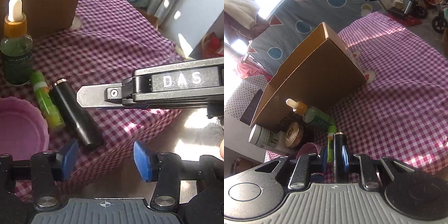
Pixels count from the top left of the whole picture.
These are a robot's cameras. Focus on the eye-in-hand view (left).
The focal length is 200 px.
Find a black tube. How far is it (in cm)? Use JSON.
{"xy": [76, 115], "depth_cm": 17.8}
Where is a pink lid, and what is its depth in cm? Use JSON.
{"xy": [9, 129], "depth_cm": 16.2}
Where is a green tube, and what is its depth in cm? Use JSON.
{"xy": [48, 102], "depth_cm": 17.9}
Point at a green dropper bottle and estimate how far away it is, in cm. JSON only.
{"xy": [16, 54], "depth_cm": 15.7}
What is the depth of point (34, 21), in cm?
20.9
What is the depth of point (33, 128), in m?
0.169
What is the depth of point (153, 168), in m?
0.094
